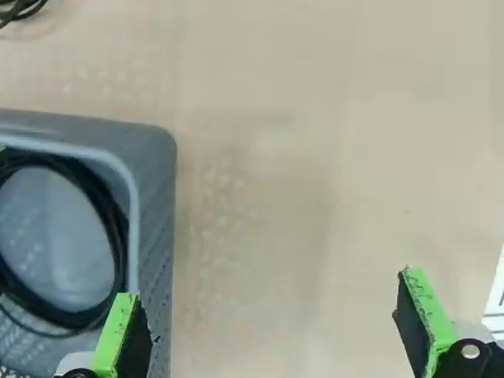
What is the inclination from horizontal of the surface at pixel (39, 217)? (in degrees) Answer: 0°
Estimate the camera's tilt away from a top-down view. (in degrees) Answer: 18°
